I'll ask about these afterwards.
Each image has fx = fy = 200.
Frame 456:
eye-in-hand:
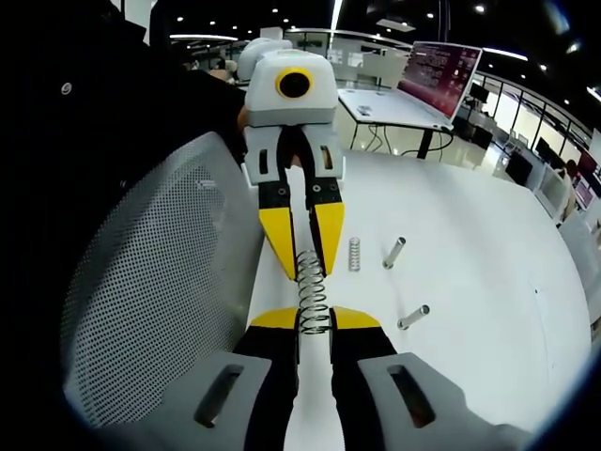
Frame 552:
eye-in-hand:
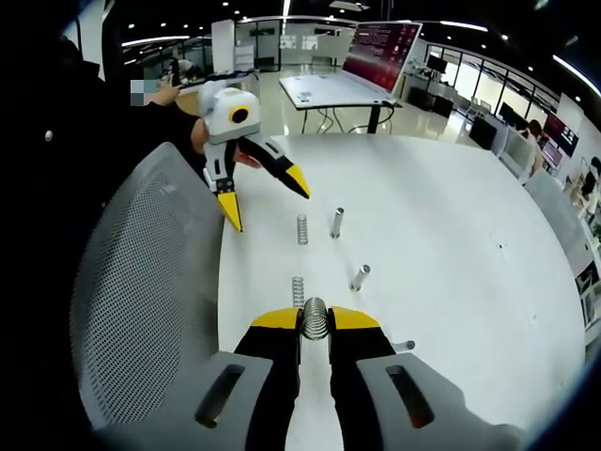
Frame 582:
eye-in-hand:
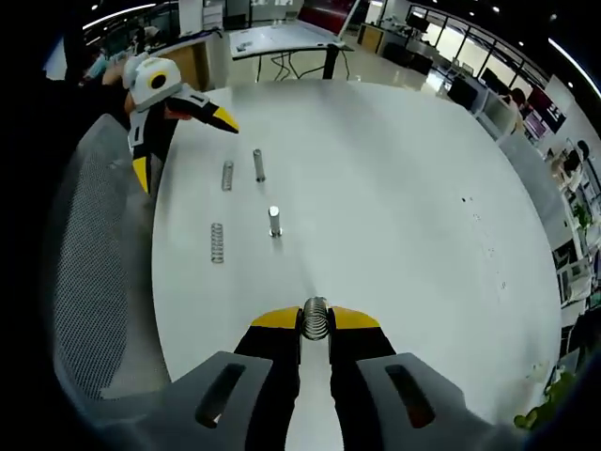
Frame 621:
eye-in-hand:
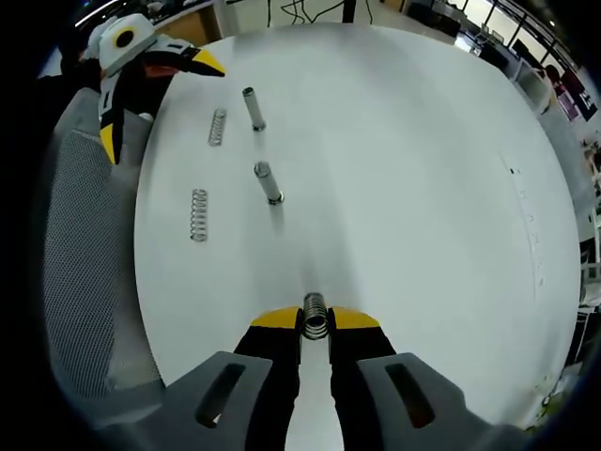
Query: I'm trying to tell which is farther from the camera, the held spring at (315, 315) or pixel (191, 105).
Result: Pixel (191, 105)
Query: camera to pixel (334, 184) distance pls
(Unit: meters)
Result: 0.185 meters
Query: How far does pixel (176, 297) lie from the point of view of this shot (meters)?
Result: 0.157 meters
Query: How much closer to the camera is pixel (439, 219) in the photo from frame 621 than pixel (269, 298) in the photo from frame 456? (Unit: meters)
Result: 0.064 meters
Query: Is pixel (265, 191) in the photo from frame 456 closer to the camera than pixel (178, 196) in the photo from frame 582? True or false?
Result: True
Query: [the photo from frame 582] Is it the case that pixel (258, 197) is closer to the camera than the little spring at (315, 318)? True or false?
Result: False
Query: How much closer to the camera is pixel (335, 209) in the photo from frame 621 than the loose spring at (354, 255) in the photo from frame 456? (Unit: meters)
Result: 0.105 meters
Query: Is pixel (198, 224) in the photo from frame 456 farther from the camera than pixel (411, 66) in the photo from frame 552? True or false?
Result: False
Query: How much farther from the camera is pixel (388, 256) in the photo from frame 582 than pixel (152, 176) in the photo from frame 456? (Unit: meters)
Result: 0.101 meters
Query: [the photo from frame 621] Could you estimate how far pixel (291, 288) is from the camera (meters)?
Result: 0.160 meters
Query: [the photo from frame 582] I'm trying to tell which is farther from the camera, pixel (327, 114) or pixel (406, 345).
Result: Pixel (327, 114)
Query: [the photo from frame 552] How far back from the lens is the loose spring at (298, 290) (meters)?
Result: 0.260 meters
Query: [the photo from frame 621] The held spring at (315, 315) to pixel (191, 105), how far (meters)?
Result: 0.320 meters
